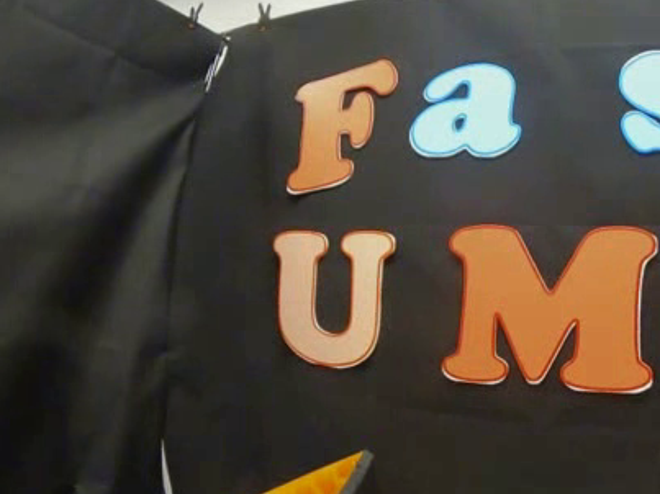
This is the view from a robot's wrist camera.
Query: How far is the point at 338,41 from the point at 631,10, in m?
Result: 0.749m
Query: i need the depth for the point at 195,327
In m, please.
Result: 1.246m
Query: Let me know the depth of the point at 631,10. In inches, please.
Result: 36.1in
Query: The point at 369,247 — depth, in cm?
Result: 107.7cm
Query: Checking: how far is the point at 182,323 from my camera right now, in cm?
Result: 125.6cm
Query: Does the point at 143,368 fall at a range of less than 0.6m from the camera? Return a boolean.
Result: false
